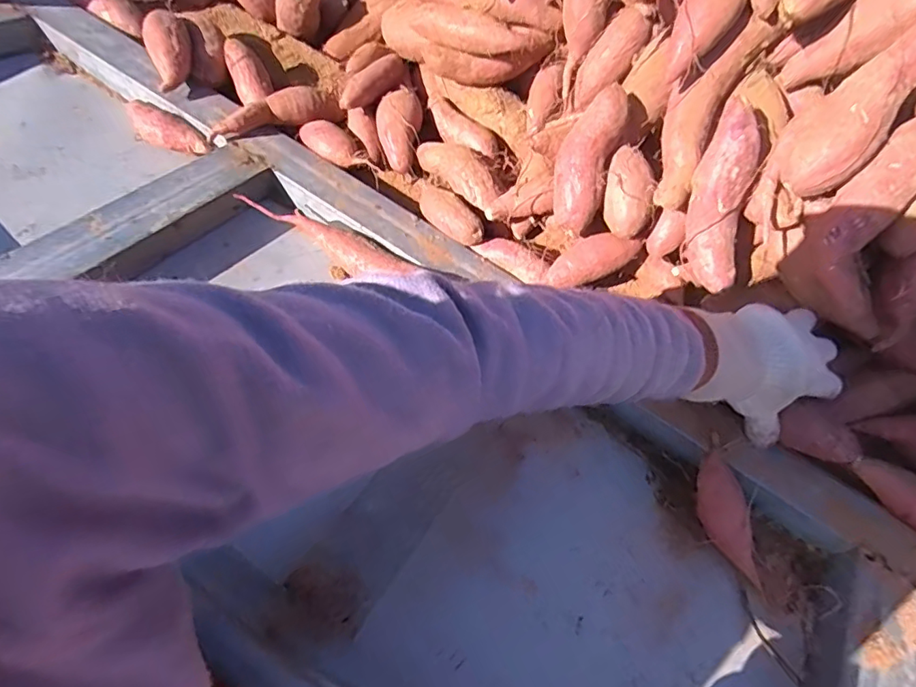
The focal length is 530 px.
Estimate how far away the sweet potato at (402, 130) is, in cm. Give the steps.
Edges: (406, 87), (390, 168)
Physical span ≈ 9.2 cm
Span in the image = √((406 − 390)² + (168 − 87)²) = 83 px
Depth = focal length × physical span ÷ span in the image = 530 × 9.2 ÷ 83 = 58.7 cm
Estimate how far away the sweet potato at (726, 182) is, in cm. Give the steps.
Edges: (743, 97), (700, 285)
Physical span ≈ 17.1 cm
Span in the image = √((743 − 700)² + (285 − 97)²) = 193 px
Depth = focal length × physical span ÷ span in the image = 530 × 17.1 ÷ 193 = 47.0 cm
